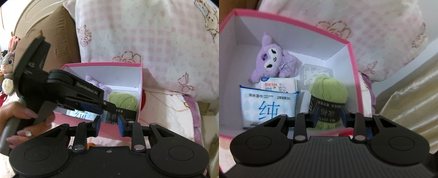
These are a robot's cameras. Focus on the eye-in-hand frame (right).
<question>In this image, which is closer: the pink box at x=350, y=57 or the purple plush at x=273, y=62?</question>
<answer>the purple plush</answer>
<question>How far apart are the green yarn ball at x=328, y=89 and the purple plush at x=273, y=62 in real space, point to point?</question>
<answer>approximately 12.4 cm</answer>
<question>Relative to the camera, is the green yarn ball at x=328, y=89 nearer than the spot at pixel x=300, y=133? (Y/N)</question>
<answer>N</answer>
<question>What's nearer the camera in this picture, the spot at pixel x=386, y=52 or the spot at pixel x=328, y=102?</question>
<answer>the spot at pixel x=328, y=102</answer>
